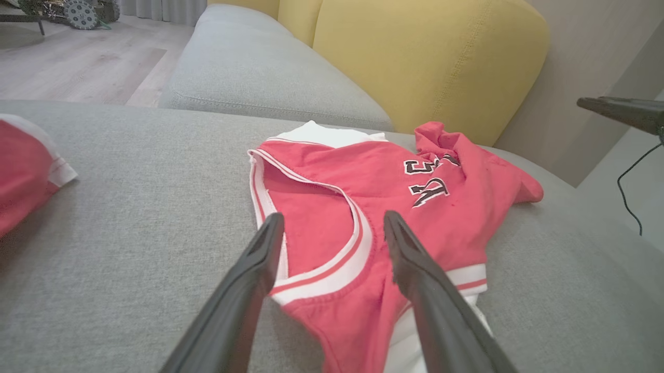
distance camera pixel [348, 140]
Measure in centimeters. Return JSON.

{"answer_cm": 34.2}

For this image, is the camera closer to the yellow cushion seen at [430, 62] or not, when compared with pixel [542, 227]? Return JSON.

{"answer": false}

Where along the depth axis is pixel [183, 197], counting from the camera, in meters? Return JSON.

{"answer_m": 0.206}

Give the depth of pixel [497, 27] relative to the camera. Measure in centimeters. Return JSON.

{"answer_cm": 54.1}

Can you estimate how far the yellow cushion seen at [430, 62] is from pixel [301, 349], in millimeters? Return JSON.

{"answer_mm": 700}

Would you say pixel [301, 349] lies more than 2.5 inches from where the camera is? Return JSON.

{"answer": true}

